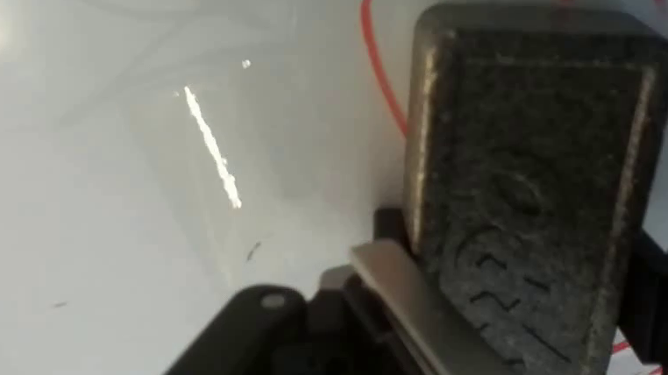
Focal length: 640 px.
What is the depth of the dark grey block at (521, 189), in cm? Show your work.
Actual span ~ 5.2 cm
Opposite edges: (405, 166), (643, 214)
Apparent span = sqrt((643 - 405)**2 + (214 - 166)**2) = 243 px
Distance = focal length * actual span / apparent span = 640 * 5.2 / 243 = 13.7 cm
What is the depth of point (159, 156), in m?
0.153
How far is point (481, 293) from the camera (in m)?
0.144
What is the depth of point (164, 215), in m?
0.160
